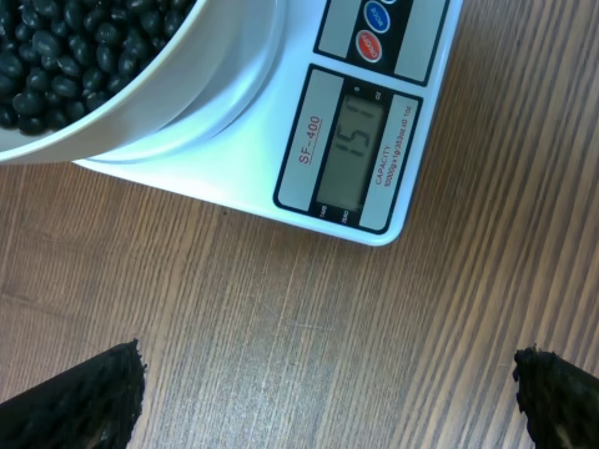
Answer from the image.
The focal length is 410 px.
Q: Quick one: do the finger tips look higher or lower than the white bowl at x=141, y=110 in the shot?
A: Lower
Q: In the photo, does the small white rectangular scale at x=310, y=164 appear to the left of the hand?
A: Yes
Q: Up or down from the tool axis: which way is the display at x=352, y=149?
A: up
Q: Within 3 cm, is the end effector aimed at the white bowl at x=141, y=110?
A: No
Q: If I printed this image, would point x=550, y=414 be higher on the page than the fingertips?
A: No
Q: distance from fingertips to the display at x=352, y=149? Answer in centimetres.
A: 12
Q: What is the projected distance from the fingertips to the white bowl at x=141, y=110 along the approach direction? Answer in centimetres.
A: 5
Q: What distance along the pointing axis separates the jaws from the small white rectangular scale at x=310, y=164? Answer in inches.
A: 4
